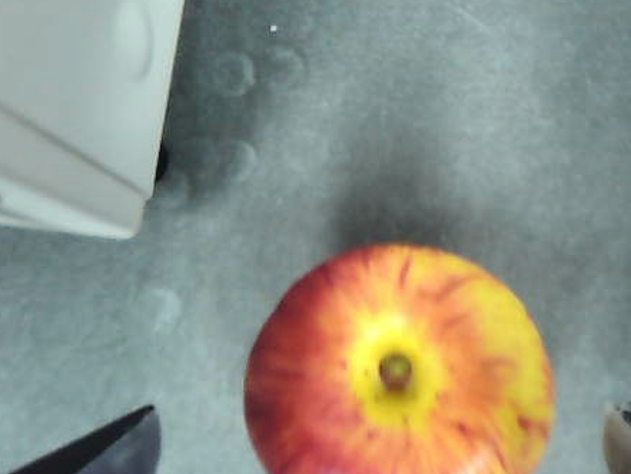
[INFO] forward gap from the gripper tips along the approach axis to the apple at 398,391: 1.2 cm
